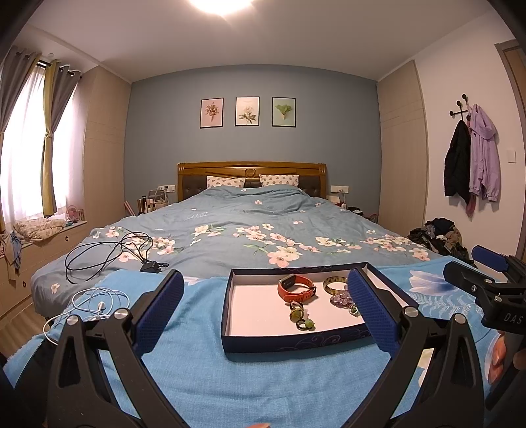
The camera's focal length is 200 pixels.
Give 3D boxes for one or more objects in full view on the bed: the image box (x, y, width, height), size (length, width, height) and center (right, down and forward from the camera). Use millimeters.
- dark blue box lid: [221, 262, 197, 91], [274, 22, 26], [88, 160, 224] mm

